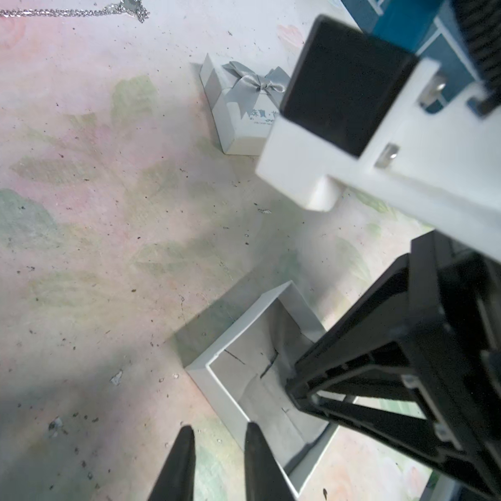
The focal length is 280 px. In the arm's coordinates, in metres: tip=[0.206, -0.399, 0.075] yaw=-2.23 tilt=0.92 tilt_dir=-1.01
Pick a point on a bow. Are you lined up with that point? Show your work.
Bow: at (244, 108)
Where the gripper would land if it went straight down: (173, 413)
Error right in the image ≈ 0.037 m
Error up in the image ≈ 0.192 m
Image right, in the arm's axes = (cos(yaw), sin(yaw)) = (cos(-2.23), sin(-2.23)) = (-0.612, -0.790)
Image up, in the arm's axes = (-sin(yaw), cos(yaw)) = (0.790, -0.612)
Move = error right × image right + error up × image up = 0.037 × (-0.612, -0.790) + 0.192 × (0.790, -0.612) = (0.129, -0.147) m
Goal = tip + move = (0.206, -0.399) + (0.129, -0.147) = (0.335, -0.546) m
Distance to move = √(0.129² + (-0.147)²) = 0.196 m
Lined up (within 0.02 m)? 0.196 ≥ 0.02, so no
